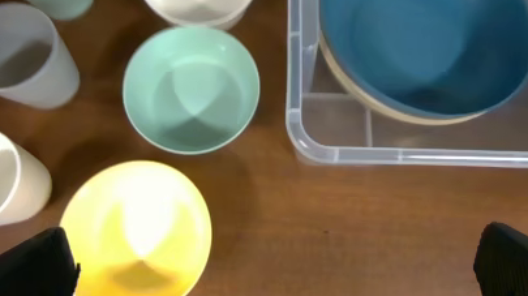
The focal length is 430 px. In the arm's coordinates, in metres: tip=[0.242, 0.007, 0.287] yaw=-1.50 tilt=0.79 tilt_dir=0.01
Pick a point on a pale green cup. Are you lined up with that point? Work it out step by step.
Pale green cup: at (190, 82)
Going straight down, the gripper lands at: (256, 244)
Error right in the picture ≈ -0.069 m
Error up in the picture ≈ 0.151 m
Picture right, in the arm's axes = (cos(yaw), sin(yaw)) = (cos(-1.50), sin(-1.50)) = (0.071, -0.997)
Picture up, in the arm's axes = (-sin(yaw), cos(yaw)) = (0.997, 0.071)
Move = error right × picture right + error up × picture up = -0.069 × (0.071, -0.997) + 0.151 × (0.997, 0.071) = (0.146, 0.080) m
New position = tip + move = (0.242, 0.007) + (0.146, 0.080) = (0.388, 0.087) m
Distance to move = √(0.146² + 0.080²) = 0.166 m
Lined up (within 0.02 m)? 0.166 ≥ 0.02, so no
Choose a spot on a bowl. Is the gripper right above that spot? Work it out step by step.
Bowl: at (428, 18)
Going straight down, the gripper lands at: (256, 244)
Error right in the picture ≈ 0.169 m
Error up in the picture ≈ 0.222 m
Picture right, in the arm's axes = (cos(yaw), sin(yaw)) = (cos(-1.50), sin(-1.50)) = (0.071, -0.997)
Picture up, in the arm's axes = (-sin(yaw), cos(yaw)) = (0.997, 0.071)
Move = error right × picture right + error up × picture up = 0.169 × (0.071, -0.997) + 0.222 × (0.997, 0.071) = (0.233, -0.153) m
New position = tip + move = (0.242, 0.007) + (0.233, -0.153) = (0.475, -0.146) m
Distance to move = √(0.233² + (-0.153)²) = 0.279 m
Lined up (within 0.02 m)? 0.279 ≥ 0.02, so no
